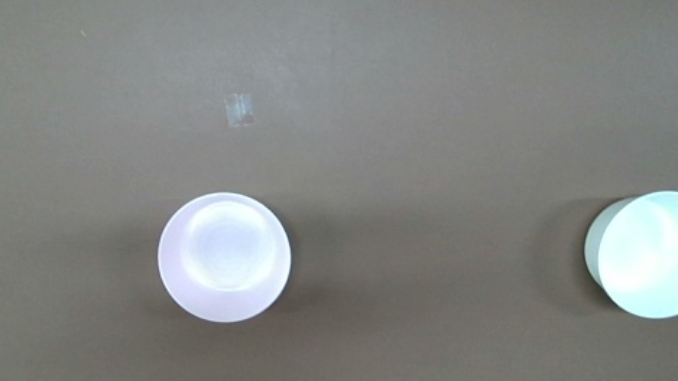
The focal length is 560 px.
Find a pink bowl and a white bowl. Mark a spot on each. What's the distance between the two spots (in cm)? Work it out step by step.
Pink bowl: at (224, 257), depth ≈ 54.8 cm
White bowl: at (655, 254), depth ≈ 53.9 cm
Offset in the image plane ≈ 41.8 cm
Depth offset = 54.8 - 53.9 = 0.9 cm
Distance = √(offset in the image plane² + depth offset²) = √(41.8² + 0.9²) = 41.8 cm
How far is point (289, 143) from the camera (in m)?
0.536
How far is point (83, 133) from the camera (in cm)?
53.3
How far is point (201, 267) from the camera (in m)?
0.549
